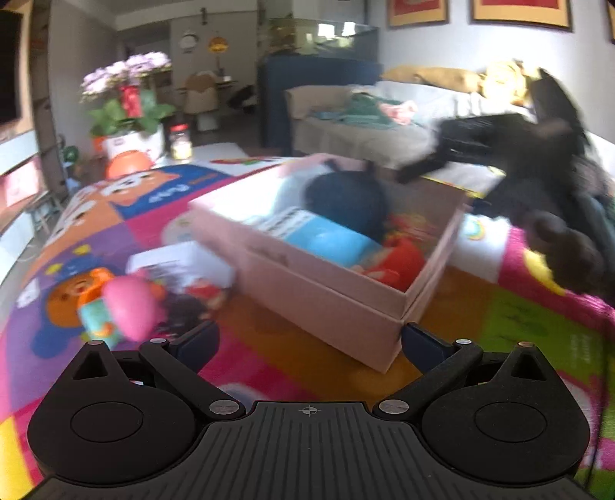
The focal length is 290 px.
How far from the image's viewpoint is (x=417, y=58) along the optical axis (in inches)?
64.50

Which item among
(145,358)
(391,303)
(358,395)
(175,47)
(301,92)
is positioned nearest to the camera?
(145,358)

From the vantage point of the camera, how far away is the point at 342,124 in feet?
4.643

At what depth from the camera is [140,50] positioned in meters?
3.671

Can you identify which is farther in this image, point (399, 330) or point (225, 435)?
point (399, 330)

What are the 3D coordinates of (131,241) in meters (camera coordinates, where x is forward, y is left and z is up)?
(0.293, 0.208, 0.015)

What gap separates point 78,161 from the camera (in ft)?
7.256

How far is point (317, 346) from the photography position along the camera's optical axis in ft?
0.635

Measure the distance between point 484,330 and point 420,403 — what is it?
18.0 centimetres

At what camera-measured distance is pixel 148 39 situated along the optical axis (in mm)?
3596

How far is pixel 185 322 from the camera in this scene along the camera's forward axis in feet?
0.632

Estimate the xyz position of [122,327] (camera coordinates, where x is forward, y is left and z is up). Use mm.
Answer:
(165, 129, -51)

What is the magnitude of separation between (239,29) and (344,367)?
5.628 m

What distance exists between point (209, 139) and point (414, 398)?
384.1 centimetres

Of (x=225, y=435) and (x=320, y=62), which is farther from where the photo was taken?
(x=320, y=62)

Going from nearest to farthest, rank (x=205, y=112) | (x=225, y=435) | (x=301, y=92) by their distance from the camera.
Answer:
(x=225, y=435)
(x=301, y=92)
(x=205, y=112)

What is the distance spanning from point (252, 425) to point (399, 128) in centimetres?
154.5

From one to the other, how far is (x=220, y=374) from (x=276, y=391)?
0.128 feet

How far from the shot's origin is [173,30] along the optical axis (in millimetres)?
3666

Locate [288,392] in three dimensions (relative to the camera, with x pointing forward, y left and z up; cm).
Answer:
(16.3, 1.2, -8.5)

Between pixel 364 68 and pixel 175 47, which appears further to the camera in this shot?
pixel 175 47

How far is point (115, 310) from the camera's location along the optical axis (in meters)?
0.162

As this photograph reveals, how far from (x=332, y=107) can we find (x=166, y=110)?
1172 mm
